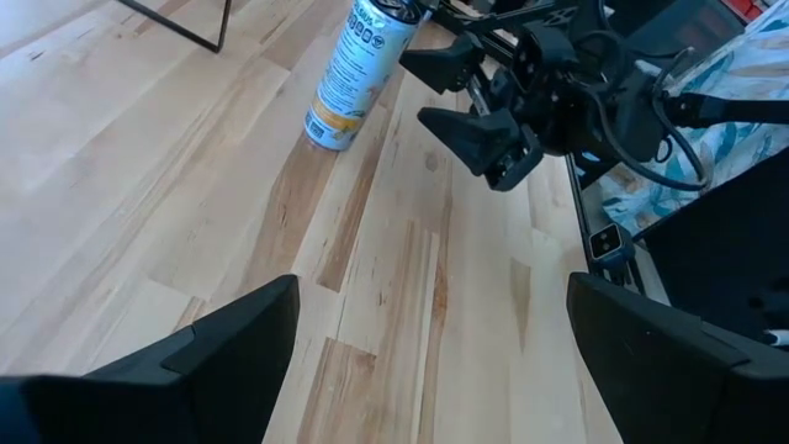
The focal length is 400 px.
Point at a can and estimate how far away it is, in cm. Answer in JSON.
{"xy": [382, 24], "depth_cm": 31.8}
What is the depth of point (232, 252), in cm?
31.2
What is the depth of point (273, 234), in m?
0.338
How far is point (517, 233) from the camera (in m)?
0.500
